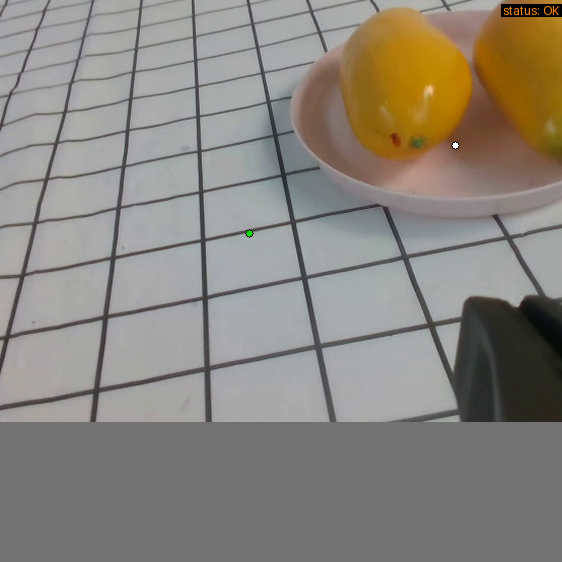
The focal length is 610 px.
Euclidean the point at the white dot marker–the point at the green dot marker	12.8 centimeters
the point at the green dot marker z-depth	33.3 centimeters
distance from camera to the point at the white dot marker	34.9 centimeters
